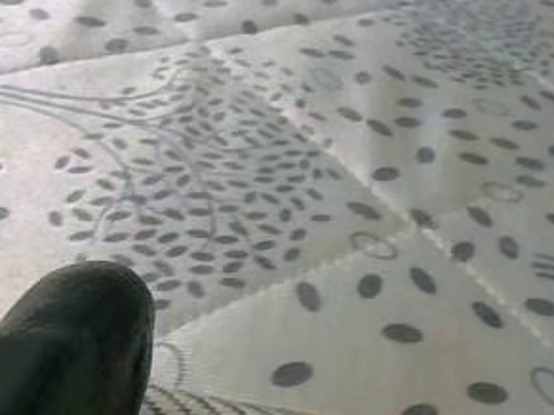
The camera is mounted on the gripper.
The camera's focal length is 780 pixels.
**I need the actual distance from pixel (x=425, y=223) to pixel (x=370, y=75), not the on-screen one. No need to be exact.**
7 centimeters

**Along the viewing direction, how far away is pixel (x=425, y=223)? No need to be exact.**
20 centimeters

**Which of these is closer to the viewer: pixel (x=450, y=185) or pixel (x=518, y=301)?**
pixel (x=518, y=301)

**Pixel (x=59, y=157) is how far from the camera? No need to be exact.**
20 centimeters

**Judge whether pixel (x=223, y=153) lies more than 50 centimeters away from the camera.**
no

**So how far away from us is pixel (x=526, y=37) in this picture? No need to be exact.**
30 centimeters

**Where along the depth axis is pixel (x=370, y=75), counting from the camera? No need to be exact.**
26 centimeters

